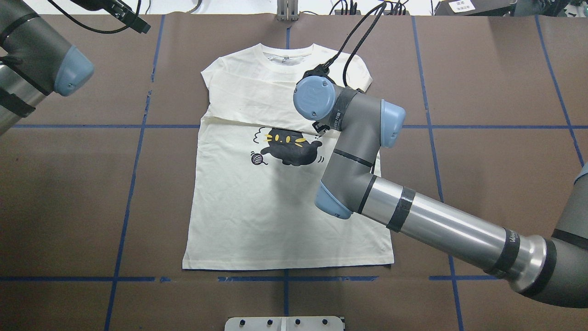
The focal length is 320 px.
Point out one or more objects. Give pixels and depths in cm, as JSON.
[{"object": "aluminium frame post", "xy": [287, 10], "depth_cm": 99.1}]
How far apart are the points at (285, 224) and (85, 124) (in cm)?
62.6
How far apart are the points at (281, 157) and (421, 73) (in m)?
0.503
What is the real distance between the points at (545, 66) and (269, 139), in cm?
87.0
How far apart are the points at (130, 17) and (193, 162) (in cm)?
36.7
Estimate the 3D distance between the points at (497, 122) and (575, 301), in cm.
58.0
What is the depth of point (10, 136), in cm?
87.6
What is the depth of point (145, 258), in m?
0.766
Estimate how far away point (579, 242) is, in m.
0.460
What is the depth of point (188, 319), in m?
0.727
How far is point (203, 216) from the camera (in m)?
0.803
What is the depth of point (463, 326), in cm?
72.9
